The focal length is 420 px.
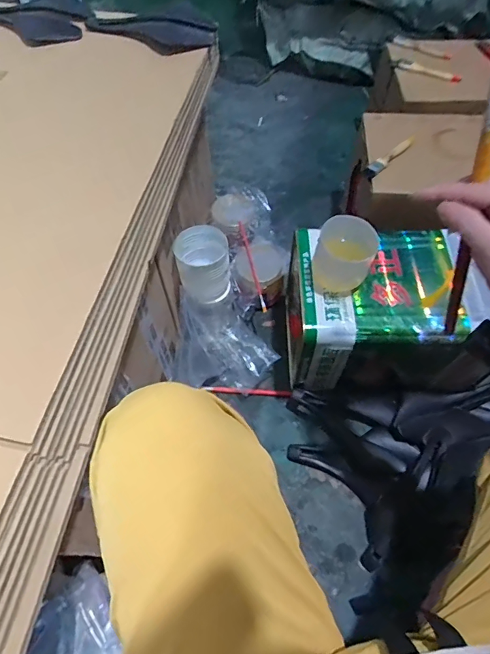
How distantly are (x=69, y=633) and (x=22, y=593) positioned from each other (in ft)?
0.869

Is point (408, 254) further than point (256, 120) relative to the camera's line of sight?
No

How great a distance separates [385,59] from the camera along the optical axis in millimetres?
1013

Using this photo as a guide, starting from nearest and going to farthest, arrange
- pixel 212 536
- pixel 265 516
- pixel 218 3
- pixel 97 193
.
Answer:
pixel 212 536 → pixel 265 516 → pixel 97 193 → pixel 218 3

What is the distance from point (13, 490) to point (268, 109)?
1245 millimetres

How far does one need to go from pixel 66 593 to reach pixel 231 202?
0.790m

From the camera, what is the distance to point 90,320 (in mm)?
474

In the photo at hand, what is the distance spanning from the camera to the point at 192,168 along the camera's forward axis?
2.644 feet

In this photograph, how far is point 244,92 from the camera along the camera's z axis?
1.365 meters

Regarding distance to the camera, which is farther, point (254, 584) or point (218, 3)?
point (218, 3)

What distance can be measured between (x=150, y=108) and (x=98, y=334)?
0.370 m

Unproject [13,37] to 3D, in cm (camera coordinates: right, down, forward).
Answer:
(-40.5, -50.6, 74.2)

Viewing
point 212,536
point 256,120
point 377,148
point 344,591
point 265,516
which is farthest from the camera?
point 256,120

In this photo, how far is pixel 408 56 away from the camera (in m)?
0.914

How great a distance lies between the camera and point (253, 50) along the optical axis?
54.78 inches

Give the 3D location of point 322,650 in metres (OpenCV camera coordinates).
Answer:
(0.066, 0.277, 0.365)

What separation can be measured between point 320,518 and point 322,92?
46.84 inches

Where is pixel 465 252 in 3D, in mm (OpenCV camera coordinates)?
(190, -64, 366)

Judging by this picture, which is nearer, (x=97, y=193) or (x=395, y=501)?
(x=97, y=193)

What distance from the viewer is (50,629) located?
57.1 cm

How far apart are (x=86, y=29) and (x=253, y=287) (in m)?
0.550

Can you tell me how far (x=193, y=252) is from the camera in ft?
2.580

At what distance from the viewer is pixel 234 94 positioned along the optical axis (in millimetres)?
1372
